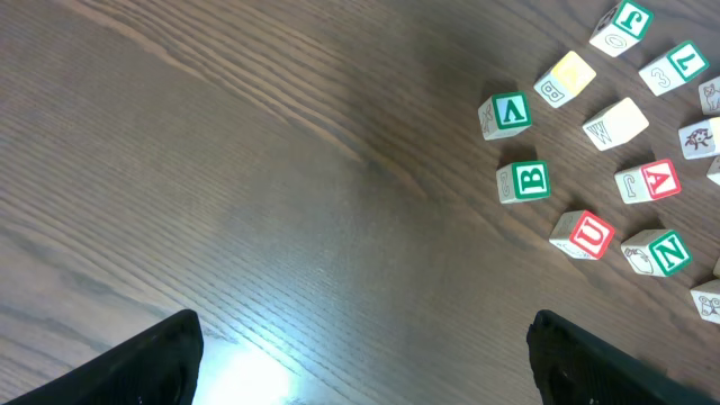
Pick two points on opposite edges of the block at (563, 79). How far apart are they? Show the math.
True size ≈ 3.1 cm
Opposite edges: (552, 68), (578, 94)
Size in the image = √((578 − 552)² + (94 − 68)²) = 37 px
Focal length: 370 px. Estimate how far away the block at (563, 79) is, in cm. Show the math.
Depth = focal length × true size / size in the image = 370 × 3.1 / 37 = 31.0 cm
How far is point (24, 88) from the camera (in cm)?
31.1
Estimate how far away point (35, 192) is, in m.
0.302
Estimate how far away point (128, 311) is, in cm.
29.6
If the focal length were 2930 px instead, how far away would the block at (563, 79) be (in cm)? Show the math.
Depth = focal length × true size / size in the image = 2930 × 3.1 / 37 = 245.5 cm
